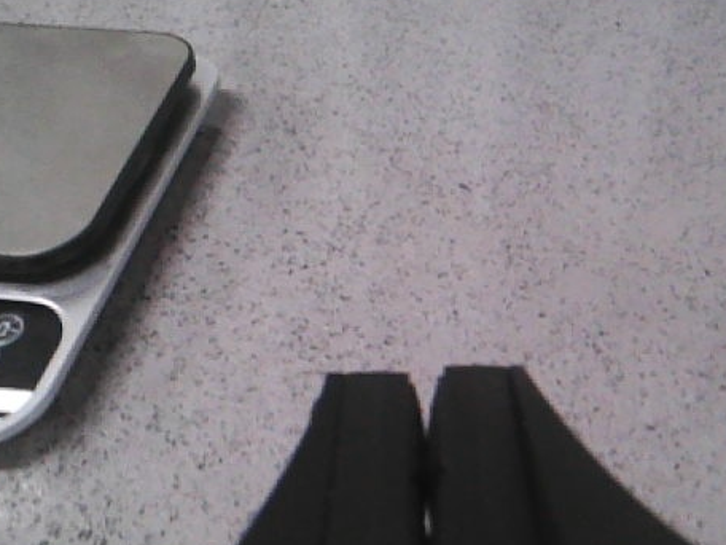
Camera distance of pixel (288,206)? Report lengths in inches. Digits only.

12.8

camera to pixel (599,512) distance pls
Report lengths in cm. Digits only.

8.5

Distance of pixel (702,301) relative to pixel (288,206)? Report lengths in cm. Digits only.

16.4

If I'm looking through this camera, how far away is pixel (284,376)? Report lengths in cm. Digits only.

26.5

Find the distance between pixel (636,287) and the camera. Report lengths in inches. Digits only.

11.3

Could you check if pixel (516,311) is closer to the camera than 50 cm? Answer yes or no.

yes

